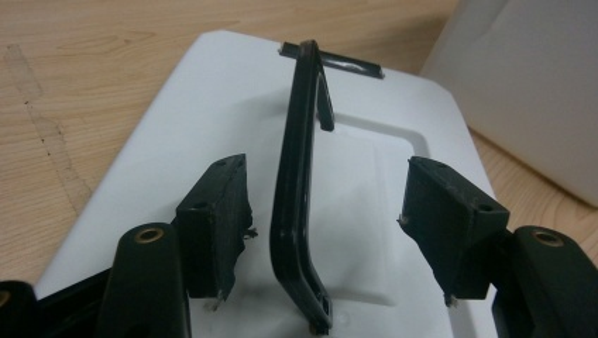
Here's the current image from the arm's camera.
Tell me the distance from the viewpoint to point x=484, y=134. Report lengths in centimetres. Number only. 22.2
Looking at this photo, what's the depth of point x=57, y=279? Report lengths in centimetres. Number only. 7.9
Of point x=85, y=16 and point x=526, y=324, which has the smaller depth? point x=526, y=324
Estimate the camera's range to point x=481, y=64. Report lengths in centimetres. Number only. 19.7
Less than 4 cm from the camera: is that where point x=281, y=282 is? No.
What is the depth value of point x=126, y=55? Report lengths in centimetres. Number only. 20.4
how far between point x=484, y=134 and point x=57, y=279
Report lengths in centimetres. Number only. 25.1
